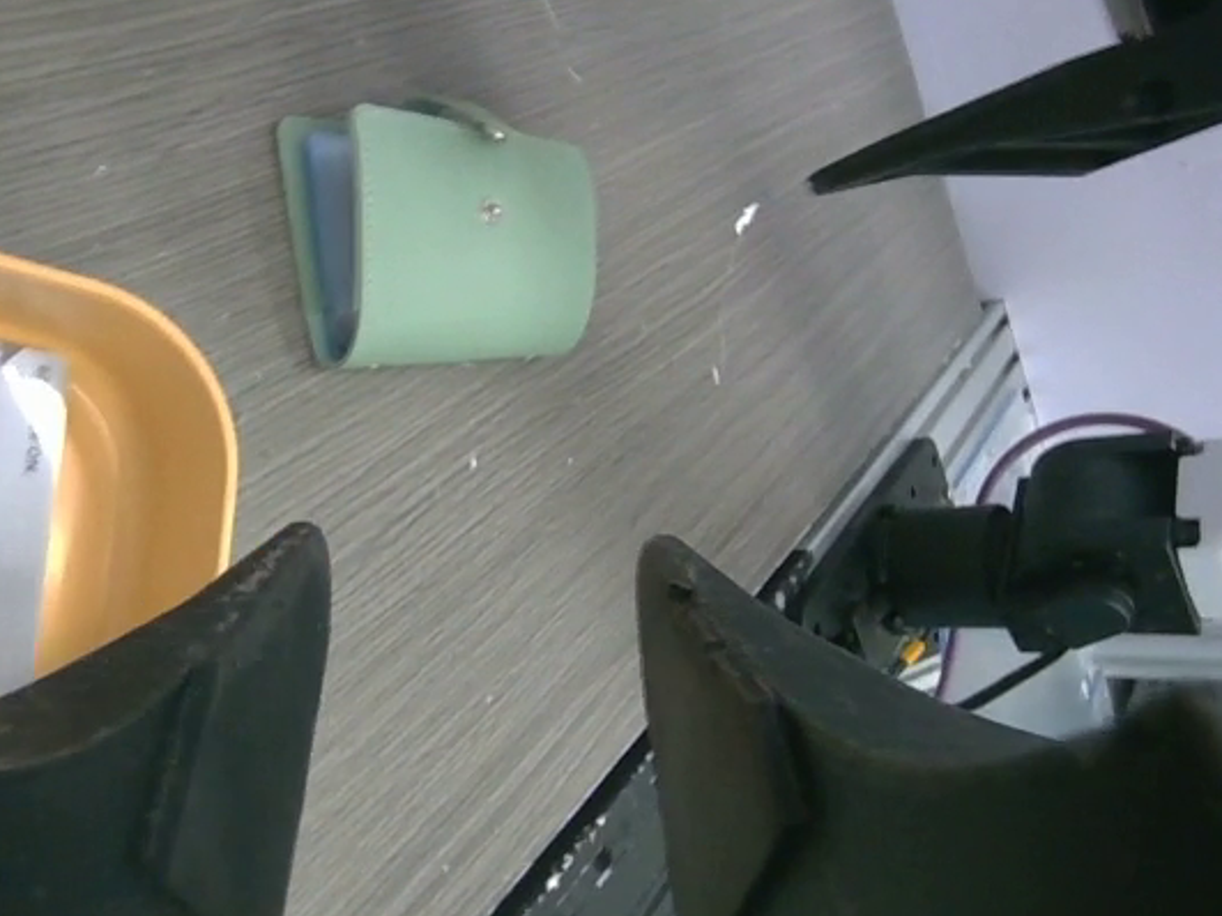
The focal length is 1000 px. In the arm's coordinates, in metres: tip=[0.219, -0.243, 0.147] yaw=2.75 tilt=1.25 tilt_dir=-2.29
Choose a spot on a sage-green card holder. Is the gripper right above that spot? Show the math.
Sage-green card holder: at (436, 201)
Where the gripper would land: (110, 592)
Error right in the picture ~ 0.076 m
Error up in the picture ~ 0.118 m
Picture right, in the arm's axes = (cos(yaw), sin(yaw)) = (cos(2.75), sin(2.75)) = (-0.924, 0.382)
Picture up, in the arm's axes = (-sin(yaw), cos(yaw)) = (-0.382, -0.924)
Move = error right * picture right + error up * picture up = 0.076 * (-0.924, 0.382) + 0.118 * (-0.382, -0.924) = (-0.115, -0.080) m
Target = tip + move = (0.219, -0.243) + (-0.115, -0.080) = (0.104, -0.323) m
Length of the move = sqrt((-0.115)**2 + (-0.080)**2) = 0.140 m
Lined up (within 0.02 m)? 0.140 >= 0.02, so no
